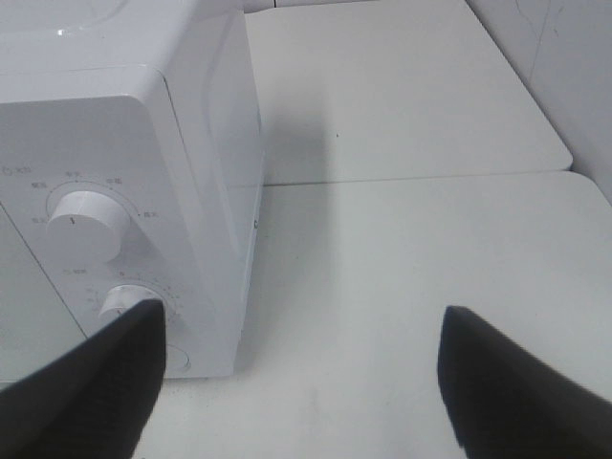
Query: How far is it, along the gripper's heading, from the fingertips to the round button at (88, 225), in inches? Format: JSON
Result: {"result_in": 5}
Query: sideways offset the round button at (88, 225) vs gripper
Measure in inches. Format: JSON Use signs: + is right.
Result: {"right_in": -4}
